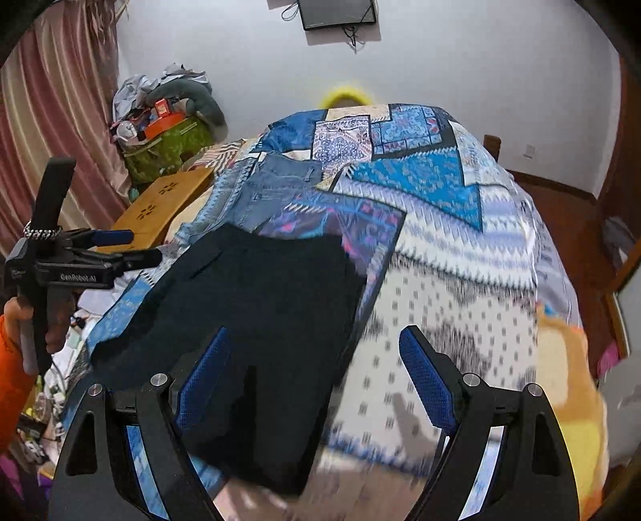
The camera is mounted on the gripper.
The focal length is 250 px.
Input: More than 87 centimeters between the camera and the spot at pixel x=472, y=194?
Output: no
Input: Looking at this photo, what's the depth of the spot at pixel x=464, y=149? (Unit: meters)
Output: Around 0.443 meters.
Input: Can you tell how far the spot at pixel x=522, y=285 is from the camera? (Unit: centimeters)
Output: The camera is 25.5 centimeters from the spot at pixel x=522, y=285.
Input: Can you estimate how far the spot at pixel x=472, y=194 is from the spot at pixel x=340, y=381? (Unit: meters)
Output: I'd say 0.416 meters.
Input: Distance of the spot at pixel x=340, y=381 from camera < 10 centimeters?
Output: no
